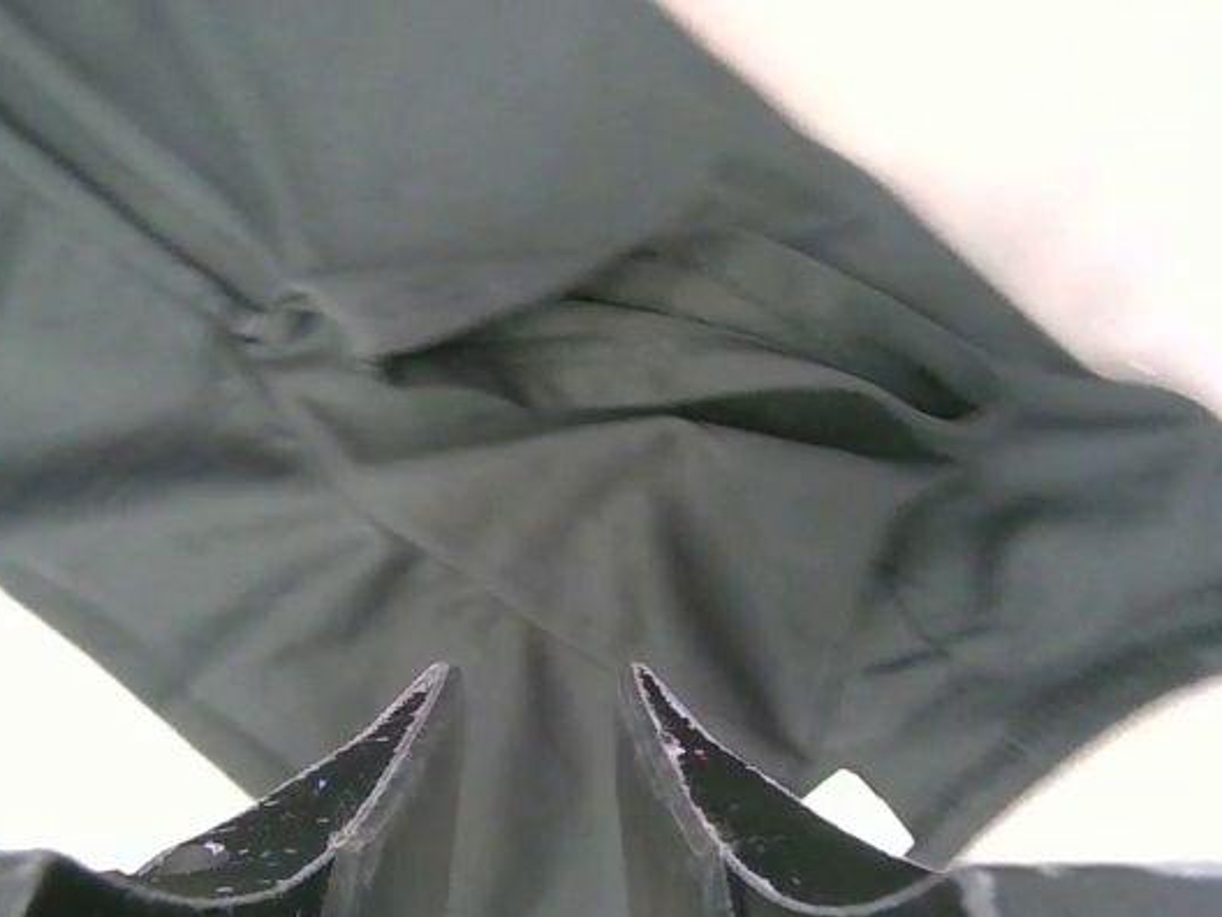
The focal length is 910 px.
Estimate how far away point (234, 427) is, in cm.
23.6
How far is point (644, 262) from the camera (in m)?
0.210
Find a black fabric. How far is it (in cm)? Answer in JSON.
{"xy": [325, 348], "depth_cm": 22.8}
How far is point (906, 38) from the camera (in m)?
0.193
